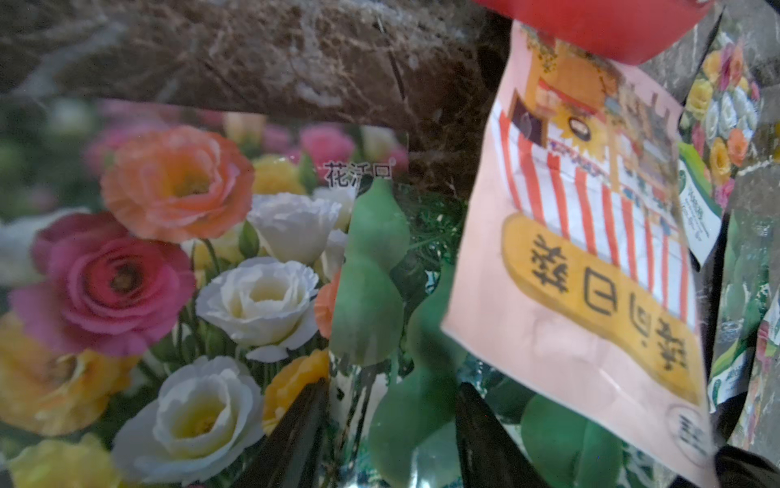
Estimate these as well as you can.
**Question:** How far left or right should I steer the arm to line up with the flower packet near <708, 105>?
**Answer:** 25.1 cm right

**Question:** Find the gripper-frame vertical offset from the pointing axis to the flower packet near <708, 105>.
**Answer:** 8.2 cm up

**Question:** how far forward must the claw go to be level with the flower packet near <708, 105>
**Answer:** approximately 17.3 cm

